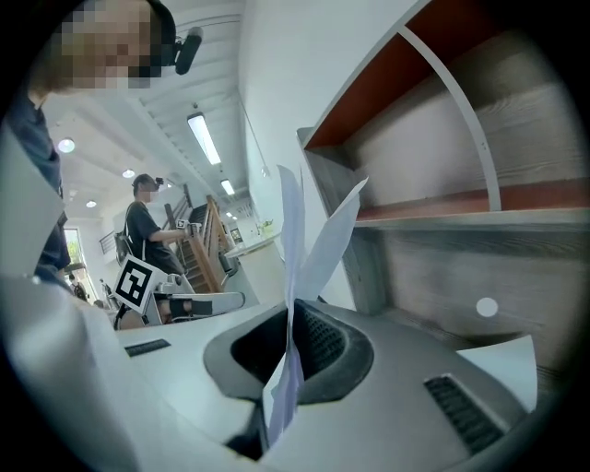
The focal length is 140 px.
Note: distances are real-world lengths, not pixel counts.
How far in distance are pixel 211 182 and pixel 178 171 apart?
1124mm

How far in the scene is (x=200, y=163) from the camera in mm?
2232

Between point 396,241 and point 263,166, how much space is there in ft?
4.212

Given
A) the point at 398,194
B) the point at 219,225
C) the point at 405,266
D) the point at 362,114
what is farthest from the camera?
the point at 219,225

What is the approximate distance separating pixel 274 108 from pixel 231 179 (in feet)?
9.673

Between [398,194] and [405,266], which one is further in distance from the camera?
[405,266]

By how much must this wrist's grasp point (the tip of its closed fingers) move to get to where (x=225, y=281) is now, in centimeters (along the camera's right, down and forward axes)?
(-149.2, 97.0, 260.5)

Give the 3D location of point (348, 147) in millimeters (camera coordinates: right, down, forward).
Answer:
(149, -243, 338)

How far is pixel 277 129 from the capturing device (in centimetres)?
69.5

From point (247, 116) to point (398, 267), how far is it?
175.4 centimetres

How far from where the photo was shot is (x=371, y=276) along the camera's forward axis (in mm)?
383

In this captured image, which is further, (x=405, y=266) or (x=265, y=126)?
(x=265, y=126)

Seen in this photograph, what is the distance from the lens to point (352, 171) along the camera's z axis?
1.184 ft

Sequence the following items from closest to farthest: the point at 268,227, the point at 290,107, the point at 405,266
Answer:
the point at 405,266, the point at 290,107, the point at 268,227

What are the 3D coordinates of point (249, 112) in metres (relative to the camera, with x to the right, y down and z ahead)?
(-0.445, -1.178, 1.052)

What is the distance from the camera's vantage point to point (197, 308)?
0.154 meters

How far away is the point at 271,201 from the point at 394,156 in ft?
4.680

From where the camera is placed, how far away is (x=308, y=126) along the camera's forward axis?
45.5 cm

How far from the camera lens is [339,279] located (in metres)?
0.716

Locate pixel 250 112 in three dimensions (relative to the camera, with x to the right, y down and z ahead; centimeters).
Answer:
(-42.6, -114.4, 103.5)

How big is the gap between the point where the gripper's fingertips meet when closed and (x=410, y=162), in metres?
0.322

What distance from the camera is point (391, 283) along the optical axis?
36.9cm

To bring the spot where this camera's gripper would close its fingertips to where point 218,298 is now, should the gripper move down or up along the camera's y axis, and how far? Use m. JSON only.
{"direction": "down", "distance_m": 0.038}

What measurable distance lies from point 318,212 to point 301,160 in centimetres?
26.0

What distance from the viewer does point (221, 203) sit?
338.1cm

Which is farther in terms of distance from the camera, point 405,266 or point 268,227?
point 268,227

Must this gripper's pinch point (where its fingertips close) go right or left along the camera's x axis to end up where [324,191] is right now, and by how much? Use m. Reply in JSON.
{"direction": "right", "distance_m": 0.078}
